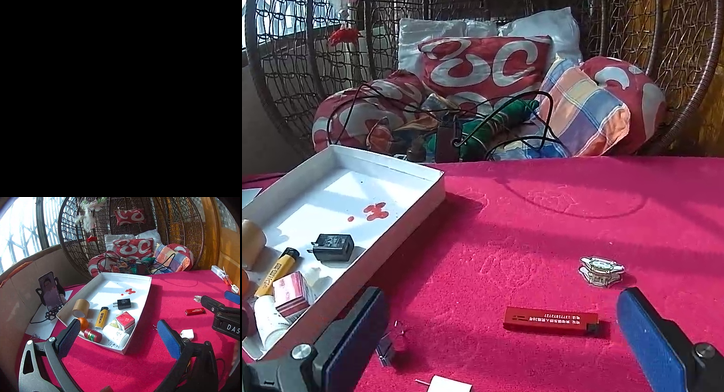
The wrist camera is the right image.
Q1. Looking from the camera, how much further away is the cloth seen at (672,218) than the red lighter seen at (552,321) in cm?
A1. 9.3cm.

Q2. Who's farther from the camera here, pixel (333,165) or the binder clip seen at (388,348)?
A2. Pixel (333,165).

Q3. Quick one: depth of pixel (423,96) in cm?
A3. 72.9cm.

